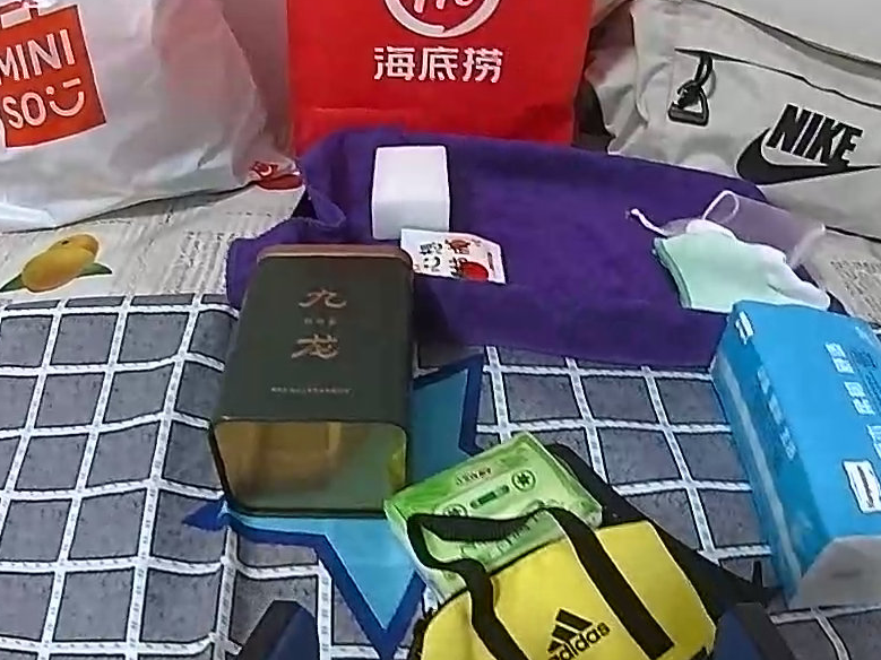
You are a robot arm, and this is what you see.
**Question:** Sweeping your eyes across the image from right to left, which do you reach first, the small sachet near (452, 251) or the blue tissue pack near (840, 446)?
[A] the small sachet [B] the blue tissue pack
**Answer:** B

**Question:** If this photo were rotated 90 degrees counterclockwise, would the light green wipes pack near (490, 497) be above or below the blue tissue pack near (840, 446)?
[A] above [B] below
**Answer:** B

